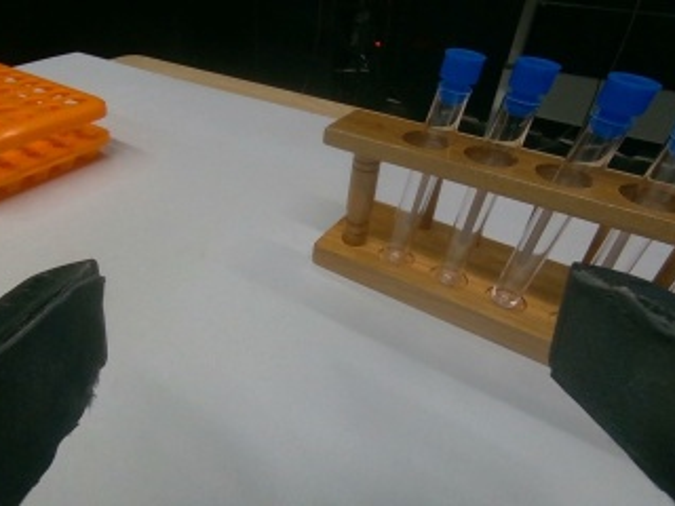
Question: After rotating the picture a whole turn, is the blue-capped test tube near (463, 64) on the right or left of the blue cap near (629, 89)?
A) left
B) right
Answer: A

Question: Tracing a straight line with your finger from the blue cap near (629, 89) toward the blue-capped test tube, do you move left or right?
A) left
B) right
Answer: A

